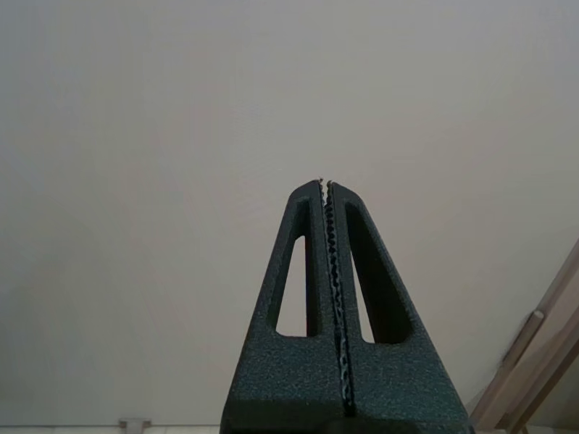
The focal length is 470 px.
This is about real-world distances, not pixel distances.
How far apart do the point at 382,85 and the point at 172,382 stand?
1.798ft

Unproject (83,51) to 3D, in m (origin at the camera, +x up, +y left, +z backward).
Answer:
(0.148, 0.186, -0.414)

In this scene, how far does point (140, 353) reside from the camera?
677mm

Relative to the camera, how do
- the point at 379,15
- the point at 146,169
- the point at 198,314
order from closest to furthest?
the point at 379,15 → the point at 146,169 → the point at 198,314

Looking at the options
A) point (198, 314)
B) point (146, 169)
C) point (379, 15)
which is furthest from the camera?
point (198, 314)

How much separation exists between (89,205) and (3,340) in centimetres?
29.4

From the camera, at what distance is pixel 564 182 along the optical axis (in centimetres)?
52.3

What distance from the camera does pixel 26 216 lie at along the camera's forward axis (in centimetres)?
51.9

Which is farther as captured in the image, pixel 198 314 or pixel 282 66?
pixel 198 314

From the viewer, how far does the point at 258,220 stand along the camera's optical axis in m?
0.539

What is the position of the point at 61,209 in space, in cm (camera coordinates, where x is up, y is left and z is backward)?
(0.9, 25.6, -51.5)

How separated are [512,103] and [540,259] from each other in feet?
0.764

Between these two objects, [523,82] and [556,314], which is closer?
[523,82]

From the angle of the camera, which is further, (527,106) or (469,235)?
(469,235)

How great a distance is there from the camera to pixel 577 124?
1.574ft

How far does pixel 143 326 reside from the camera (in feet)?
2.103

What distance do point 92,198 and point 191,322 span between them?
0.229 metres

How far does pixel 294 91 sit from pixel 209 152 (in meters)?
0.108

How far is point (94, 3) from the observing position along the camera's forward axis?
0.391 metres

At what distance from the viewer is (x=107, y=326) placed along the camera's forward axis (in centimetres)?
63.8

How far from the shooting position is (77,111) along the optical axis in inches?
17.63

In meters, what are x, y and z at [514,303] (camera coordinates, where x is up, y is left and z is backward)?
(-0.121, -0.310, -0.649)

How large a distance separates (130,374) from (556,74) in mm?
679
